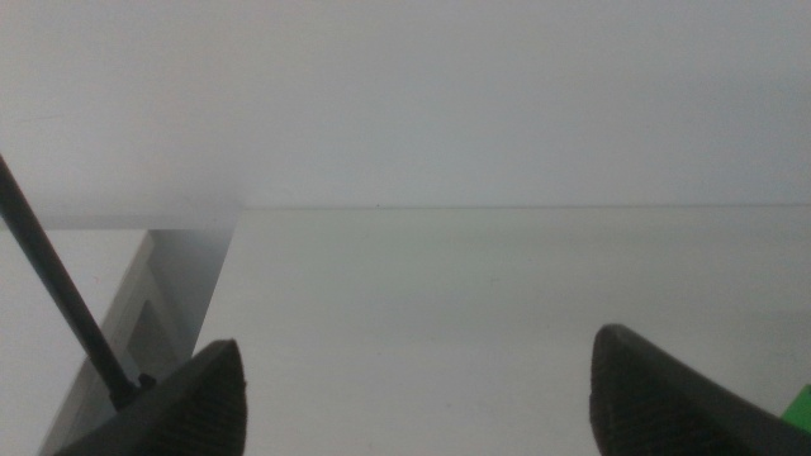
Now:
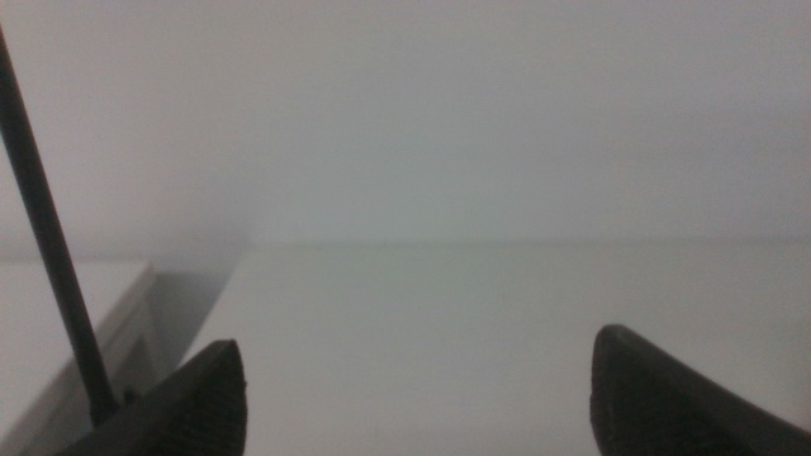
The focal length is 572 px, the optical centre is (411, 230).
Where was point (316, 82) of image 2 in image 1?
[303, 57]
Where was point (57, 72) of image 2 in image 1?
[23, 44]
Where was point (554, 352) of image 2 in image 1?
[538, 351]
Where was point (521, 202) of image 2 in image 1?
[516, 173]
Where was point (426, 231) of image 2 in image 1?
[420, 198]
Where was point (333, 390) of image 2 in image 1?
[334, 394]
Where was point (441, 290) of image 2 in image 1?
[434, 271]
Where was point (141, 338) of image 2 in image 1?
[147, 301]
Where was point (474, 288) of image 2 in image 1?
[466, 269]
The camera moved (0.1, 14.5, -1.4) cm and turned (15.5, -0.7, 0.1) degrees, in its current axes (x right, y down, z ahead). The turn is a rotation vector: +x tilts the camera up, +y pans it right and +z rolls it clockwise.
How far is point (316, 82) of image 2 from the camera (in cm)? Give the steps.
Match in image 1: (303, 57)
Lens distortion: small
With the camera's turn undone = (303, 57) rotated by (-15.5, 0.7, -0.1) degrees = (315, 217)
Shift in y = 217 - 82 = 135 px
Pixels from centre = 217 - 230 = -13 px
Depth = (focal length * move down - pixels from centre * move ahead) / shift = (572 * 14.5 - (-13) * (-1.4)) / 135 = (8294 - 18.2) / 135 = 8275.8 / 135 = 61.3 cm
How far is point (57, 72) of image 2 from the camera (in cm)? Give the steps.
Match in image 1: (23, 44)
Lens distortion: small
With the camera's turn undone = (23, 44) rotated by (-15.5, 0.7, -0.1) degrees = (51, 206)
Shift in y = 206 - 72 = 134 px
Pixels from centre = 206 - 230 = -24 px
Depth = (focal length * move down - pixels from centre * move ahead) / shift = (572 * 14.5 - (-24) * (-1.4)) / 134 = (8294 - 33.6) / 134 = 8260.4 / 134 = 61.6 cm
